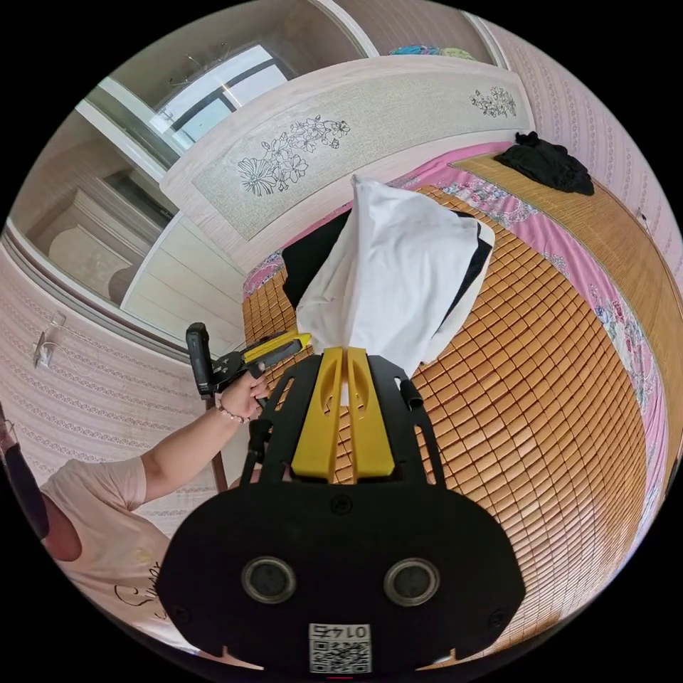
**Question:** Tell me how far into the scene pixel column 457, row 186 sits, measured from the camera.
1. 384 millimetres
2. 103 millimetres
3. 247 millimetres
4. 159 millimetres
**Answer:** 1

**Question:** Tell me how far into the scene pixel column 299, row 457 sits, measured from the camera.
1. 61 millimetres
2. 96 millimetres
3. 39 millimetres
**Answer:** 1

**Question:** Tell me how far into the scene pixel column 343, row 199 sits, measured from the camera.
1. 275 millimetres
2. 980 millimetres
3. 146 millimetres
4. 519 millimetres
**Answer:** 4

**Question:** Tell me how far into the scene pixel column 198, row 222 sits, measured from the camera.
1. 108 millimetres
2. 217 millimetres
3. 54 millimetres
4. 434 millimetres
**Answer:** 4

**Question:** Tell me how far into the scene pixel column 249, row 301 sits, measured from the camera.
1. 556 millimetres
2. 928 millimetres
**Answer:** 1

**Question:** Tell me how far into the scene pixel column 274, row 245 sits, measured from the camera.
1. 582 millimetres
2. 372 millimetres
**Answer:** 1

